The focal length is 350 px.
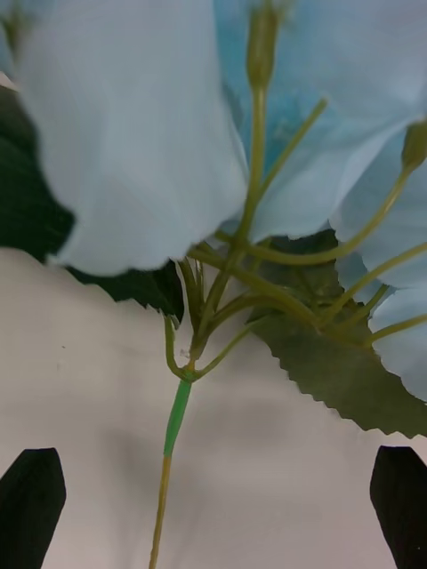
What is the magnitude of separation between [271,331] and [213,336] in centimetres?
2.1

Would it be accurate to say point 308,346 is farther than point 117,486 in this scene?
No

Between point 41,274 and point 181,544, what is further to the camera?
point 181,544

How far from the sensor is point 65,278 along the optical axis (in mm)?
129

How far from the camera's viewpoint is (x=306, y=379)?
0.13m

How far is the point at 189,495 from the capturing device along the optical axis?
0.497 ft

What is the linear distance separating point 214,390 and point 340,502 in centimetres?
7.5

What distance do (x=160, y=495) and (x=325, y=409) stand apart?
79mm

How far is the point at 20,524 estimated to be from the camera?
0.08 meters

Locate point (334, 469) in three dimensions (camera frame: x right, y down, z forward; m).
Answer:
(0.052, 0.076, 0.143)

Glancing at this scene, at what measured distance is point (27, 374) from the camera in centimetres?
14.1

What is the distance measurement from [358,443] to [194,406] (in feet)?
0.22

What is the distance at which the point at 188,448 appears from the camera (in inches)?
5.71

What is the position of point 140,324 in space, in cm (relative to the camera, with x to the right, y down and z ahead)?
(-2.6, 1.4, 13.1)

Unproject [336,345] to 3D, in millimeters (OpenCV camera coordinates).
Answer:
(46, 22, 126)

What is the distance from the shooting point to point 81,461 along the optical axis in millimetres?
151

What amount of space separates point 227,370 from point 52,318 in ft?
0.23

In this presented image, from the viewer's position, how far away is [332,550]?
0.15 m

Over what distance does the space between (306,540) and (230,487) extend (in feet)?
0.14

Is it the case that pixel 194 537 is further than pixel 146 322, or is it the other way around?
pixel 194 537

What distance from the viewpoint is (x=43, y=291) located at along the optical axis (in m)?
0.13
